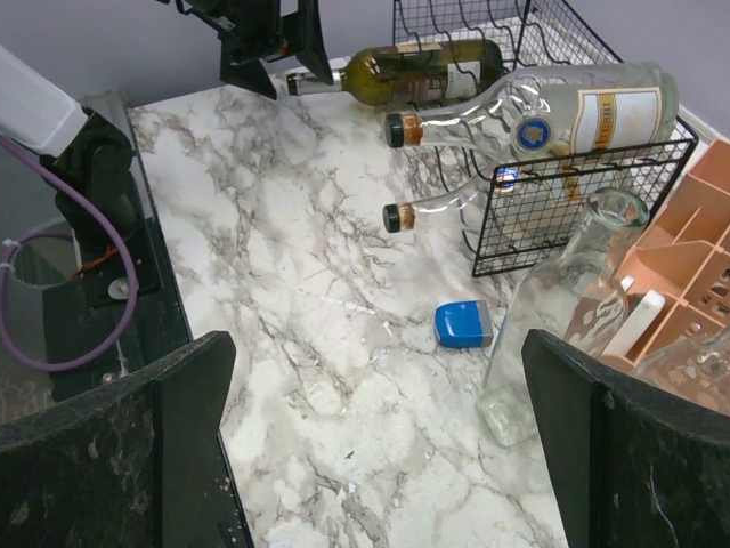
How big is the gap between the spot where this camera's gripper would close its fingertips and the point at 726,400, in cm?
18.1

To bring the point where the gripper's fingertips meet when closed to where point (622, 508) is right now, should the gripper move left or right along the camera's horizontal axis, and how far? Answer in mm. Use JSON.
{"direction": "right", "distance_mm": 41}

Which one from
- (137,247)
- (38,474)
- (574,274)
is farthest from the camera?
(137,247)

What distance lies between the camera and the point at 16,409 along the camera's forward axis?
449mm

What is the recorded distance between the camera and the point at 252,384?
459mm

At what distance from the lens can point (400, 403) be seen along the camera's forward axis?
0.44 meters

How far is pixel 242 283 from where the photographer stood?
1.735 ft

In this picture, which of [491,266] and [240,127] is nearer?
[491,266]

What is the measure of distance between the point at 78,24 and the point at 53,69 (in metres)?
0.07

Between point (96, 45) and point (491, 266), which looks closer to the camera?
point (491, 266)

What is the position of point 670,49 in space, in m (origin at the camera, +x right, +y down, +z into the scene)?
(0.451, -0.331, 0.697)

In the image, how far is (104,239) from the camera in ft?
1.77

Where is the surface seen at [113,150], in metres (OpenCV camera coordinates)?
(-0.236, -0.117, 0.480)

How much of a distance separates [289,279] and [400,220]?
13.7cm

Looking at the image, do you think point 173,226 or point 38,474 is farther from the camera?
point 173,226

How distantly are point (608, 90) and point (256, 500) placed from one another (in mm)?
442

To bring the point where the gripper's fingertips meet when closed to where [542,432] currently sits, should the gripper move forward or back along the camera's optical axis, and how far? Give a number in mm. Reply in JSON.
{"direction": "back", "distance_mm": 20}

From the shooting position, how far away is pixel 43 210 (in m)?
0.60

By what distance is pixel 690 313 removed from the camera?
38.5 cm

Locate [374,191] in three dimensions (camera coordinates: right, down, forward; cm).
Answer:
(1.3, -10.1, 60.6)

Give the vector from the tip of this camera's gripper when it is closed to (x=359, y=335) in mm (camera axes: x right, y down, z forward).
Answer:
(-9, 40, 337)

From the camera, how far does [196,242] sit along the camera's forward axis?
0.56m

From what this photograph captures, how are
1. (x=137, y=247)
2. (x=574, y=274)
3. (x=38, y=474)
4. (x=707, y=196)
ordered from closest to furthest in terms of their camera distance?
(x=38, y=474) → (x=574, y=274) → (x=707, y=196) → (x=137, y=247)

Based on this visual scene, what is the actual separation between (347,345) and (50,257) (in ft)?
1.13

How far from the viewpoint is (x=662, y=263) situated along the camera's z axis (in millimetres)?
469

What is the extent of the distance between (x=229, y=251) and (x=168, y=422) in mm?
465

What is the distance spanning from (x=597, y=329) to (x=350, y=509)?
0.24 meters
